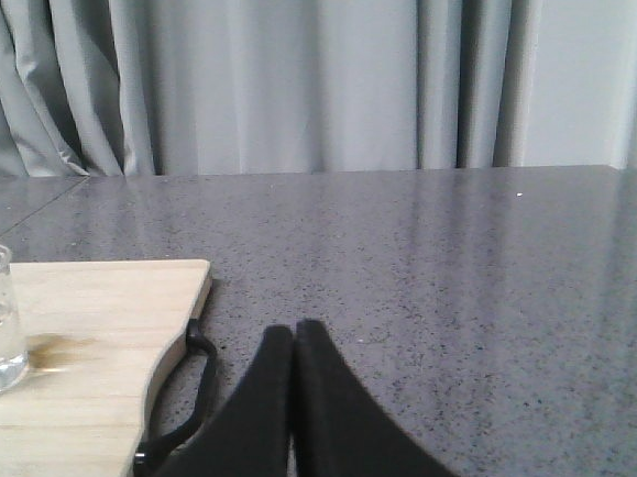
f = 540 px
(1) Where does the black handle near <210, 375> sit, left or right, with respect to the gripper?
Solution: left
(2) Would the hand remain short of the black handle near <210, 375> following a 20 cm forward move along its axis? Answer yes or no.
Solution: No
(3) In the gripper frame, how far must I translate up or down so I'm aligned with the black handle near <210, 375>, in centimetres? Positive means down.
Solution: 10.0
